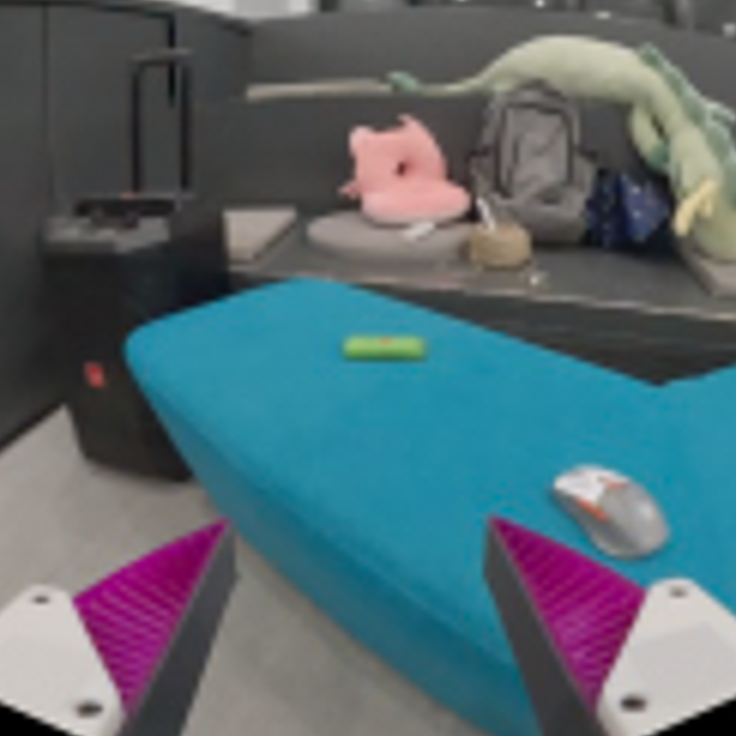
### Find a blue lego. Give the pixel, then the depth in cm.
can't see any blue lego

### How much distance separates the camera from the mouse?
roughly 41.9 cm

